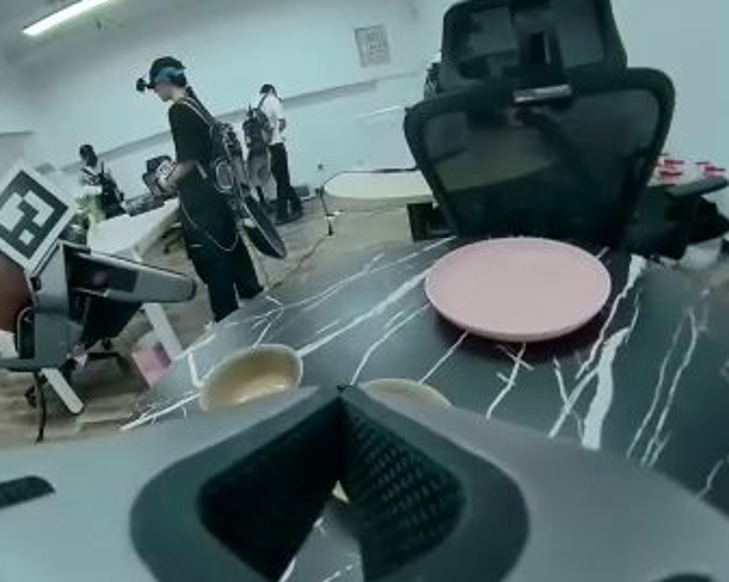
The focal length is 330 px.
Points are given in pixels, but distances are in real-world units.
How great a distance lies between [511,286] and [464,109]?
322mm

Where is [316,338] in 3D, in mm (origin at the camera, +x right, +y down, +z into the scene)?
(-67, 69, 464)

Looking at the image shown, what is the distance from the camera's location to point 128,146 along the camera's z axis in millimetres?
3508

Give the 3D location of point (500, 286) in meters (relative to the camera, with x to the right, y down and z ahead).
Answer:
(0.199, -0.003, 0.467)

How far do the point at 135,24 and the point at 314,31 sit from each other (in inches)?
95.63

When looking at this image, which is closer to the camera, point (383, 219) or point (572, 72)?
point (572, 72)

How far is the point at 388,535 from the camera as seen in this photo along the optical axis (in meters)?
0.089

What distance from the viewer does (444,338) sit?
1.352 ft

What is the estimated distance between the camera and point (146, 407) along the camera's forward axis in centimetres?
38.0

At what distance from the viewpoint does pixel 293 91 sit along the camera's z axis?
3.736m

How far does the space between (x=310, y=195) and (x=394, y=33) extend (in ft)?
8.619

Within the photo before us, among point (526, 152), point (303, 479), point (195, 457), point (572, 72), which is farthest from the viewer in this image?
point (526, 152)

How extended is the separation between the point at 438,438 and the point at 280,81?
4625 millimetres

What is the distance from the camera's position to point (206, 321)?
6.614 feet

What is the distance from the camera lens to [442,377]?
1.174 ft

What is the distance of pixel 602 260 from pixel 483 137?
0.298 m

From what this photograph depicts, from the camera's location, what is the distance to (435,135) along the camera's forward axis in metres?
0.579

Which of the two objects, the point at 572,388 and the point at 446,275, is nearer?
the point at 572,388

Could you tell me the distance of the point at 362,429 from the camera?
0.322 ft

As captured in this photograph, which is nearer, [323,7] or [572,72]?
[572,72]

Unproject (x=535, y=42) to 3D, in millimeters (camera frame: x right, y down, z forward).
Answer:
(264, -355, 371)

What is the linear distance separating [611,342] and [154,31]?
16.744 ft

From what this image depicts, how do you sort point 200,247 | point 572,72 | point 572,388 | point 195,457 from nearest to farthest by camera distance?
point 195,457, point 572,388, point 572,72, point 200,247
